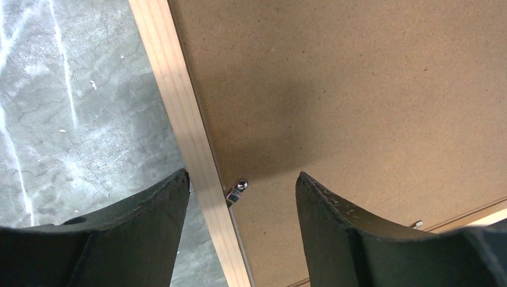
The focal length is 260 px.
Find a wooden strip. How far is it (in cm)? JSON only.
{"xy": [152, 11], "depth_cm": 11.1}
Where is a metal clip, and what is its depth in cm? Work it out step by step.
Pixel: (240, 186)
Endpoints: (227, 205), (244, 180)
Apparent size = √((244 - 227)² + (205 - 180)²) = 30 px
Real size ≈ 1.9 cm
Distance from the camera = focal length × real size / apparent size = 260 × 1.9 / 30 = 16.5 cm
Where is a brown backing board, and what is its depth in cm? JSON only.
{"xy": [351, 89], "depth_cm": 16.0}
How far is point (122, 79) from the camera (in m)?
0.130
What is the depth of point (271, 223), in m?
0.185
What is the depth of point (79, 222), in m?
0.073
